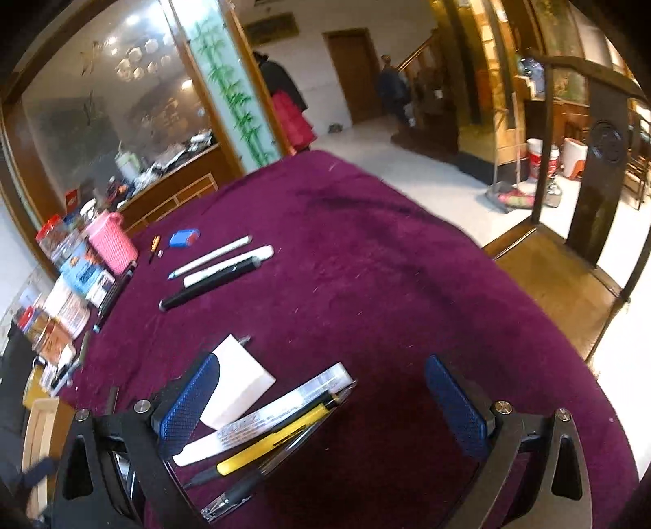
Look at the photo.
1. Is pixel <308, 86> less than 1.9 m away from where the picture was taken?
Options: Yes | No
No
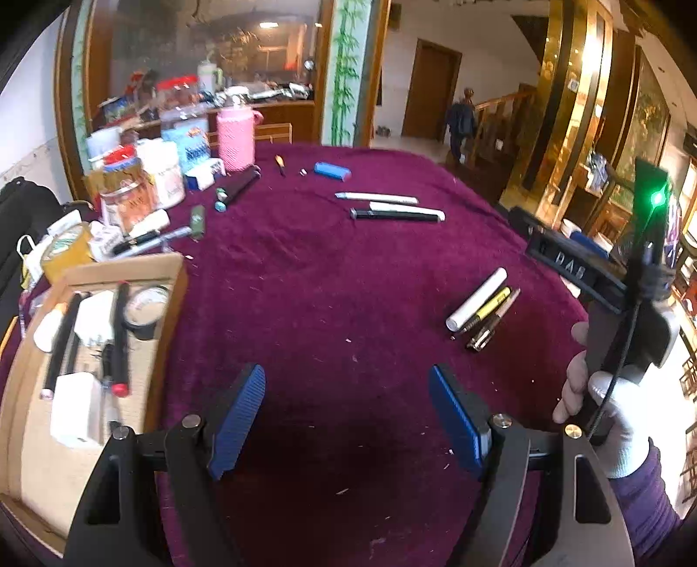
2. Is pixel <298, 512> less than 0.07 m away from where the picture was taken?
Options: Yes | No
No
